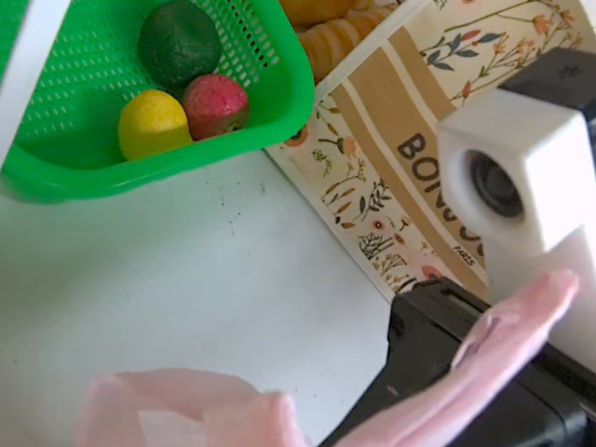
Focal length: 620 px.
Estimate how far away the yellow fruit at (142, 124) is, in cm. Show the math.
Actual span ≈ 5.0 cm
Edge pixels: (118, 132), (184, 113)
Span in the image = √((184 - 118)² + (132 - 113)²) = 69 px
Depth = focal length · actual span / span in the image = 620 · 5.0 / 69 = 44.9 cm
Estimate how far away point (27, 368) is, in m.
0.393
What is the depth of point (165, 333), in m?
0.452
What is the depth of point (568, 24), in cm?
37.9
